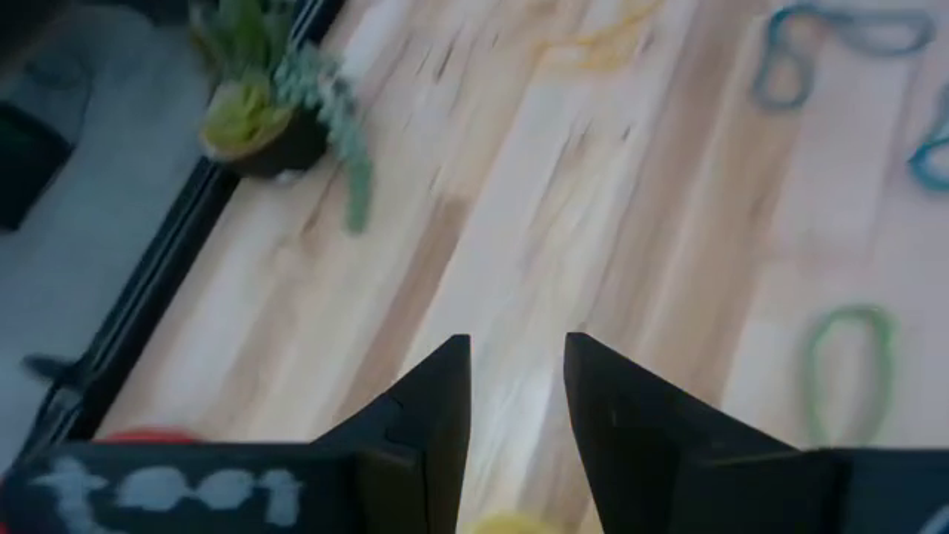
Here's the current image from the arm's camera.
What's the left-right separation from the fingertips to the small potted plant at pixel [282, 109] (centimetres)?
15 centimetres to the left

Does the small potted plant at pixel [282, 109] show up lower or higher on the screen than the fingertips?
higher

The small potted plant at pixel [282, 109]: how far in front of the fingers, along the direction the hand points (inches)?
10 inches

